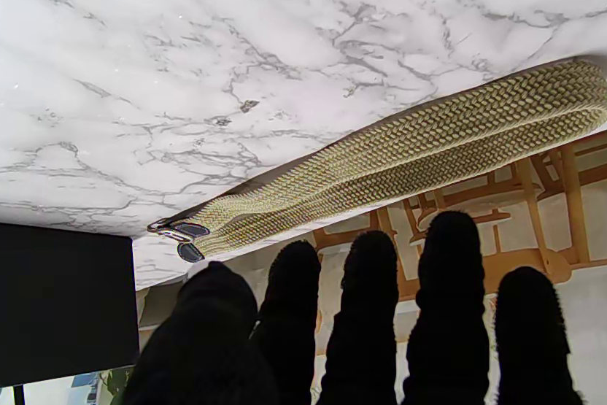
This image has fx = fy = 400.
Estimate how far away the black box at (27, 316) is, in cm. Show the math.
True size ~ 14.3 cm
Opposite edges: (23, 226), (31, 382)
Size in the image = sqrt((31 - 23)**2 + (382 - 226)**2) = 156 px
Depth = focal length * true size / size in the image = 400 * 14.3 / 156 = 36.7 cm
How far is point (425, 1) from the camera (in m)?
0.187
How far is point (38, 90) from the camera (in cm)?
20.1
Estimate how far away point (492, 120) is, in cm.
26.7
